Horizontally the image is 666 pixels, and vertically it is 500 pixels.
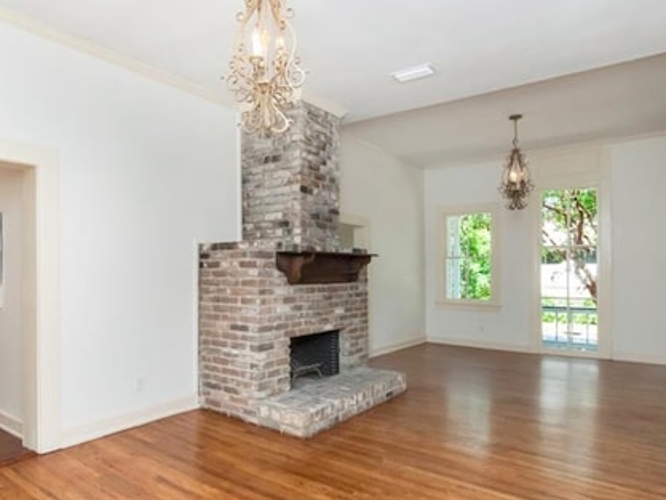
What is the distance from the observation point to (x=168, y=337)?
4159 mm

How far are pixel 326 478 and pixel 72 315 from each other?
220cm

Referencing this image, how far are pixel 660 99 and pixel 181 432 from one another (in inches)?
241

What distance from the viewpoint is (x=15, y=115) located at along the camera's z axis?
3.11 metres

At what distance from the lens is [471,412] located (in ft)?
14.8

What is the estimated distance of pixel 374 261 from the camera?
24.2 feet

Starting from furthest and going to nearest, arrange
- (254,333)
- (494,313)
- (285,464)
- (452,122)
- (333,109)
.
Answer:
(494,313), (452,122), (333,109), (254,333), (285,464)

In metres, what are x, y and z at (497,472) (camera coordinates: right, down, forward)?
(1.07, 1.47, 3.21)

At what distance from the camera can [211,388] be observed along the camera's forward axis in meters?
4.35

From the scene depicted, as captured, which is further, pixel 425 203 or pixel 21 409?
pixel 425 203

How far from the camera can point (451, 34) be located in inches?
146

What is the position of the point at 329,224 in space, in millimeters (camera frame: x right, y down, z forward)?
(-54, -266, 5140)

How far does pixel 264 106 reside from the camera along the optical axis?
2467mm

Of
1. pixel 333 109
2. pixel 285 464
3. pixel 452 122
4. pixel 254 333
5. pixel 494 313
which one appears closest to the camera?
pixel 285 464

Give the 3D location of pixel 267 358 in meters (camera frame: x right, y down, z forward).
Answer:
(-0.60, 0.98, 4.17)

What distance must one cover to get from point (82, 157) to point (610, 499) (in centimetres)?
420

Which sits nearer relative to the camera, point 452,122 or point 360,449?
point 360,449

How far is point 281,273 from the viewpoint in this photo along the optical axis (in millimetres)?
4327

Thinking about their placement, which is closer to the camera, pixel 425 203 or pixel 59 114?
pixel 59 114

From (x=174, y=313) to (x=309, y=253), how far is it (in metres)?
1.37

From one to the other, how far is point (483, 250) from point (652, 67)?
4.05 meters

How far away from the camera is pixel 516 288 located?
8151 mm

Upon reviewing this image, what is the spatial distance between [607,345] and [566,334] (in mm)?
552
